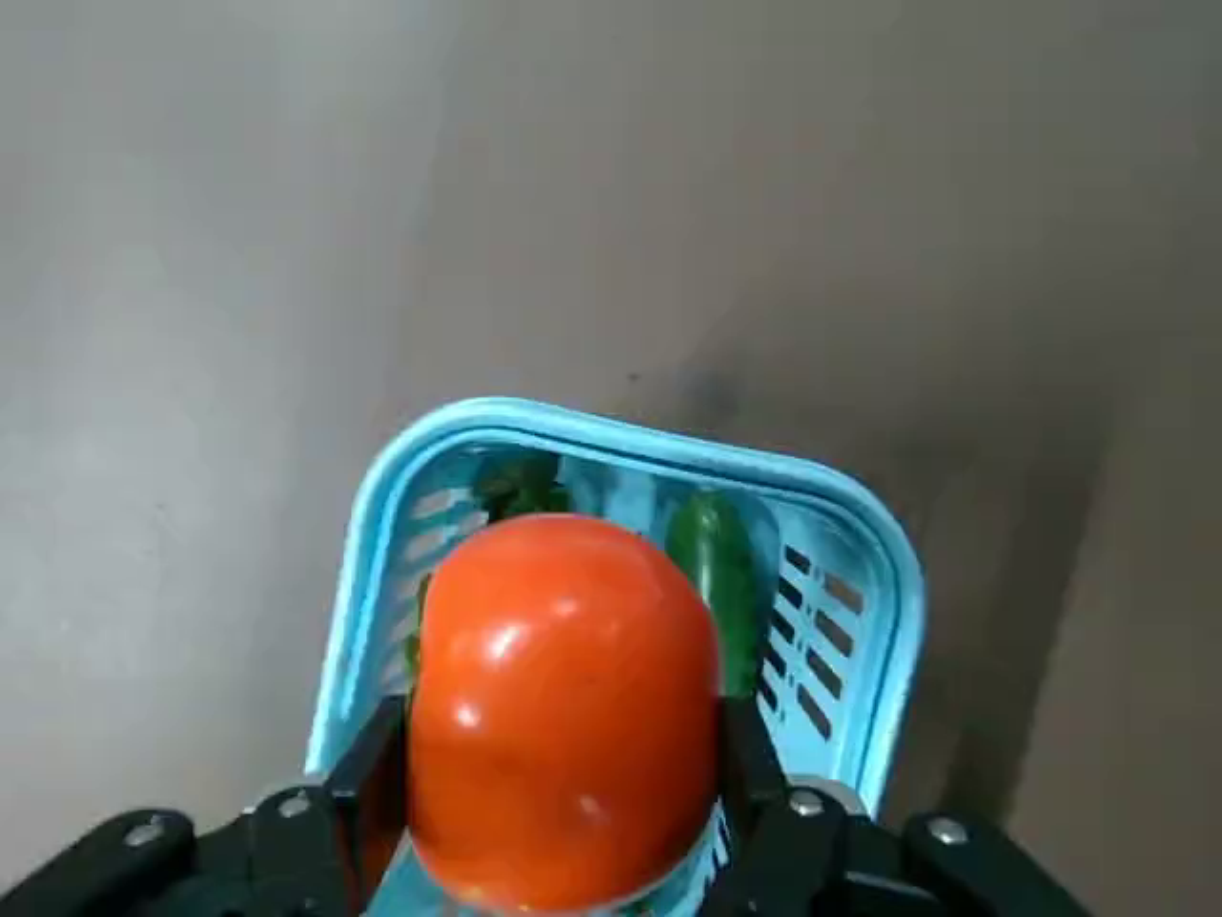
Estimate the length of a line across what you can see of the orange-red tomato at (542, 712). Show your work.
Physical size ≈ 5.4 cm
Edge pixels: (414, 708), (715, 718)
Apparent size = √((715 − 414)² + (718 − 708)²) = 301 px
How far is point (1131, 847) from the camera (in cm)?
40.6
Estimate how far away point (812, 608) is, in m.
0.324
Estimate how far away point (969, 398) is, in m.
0.389
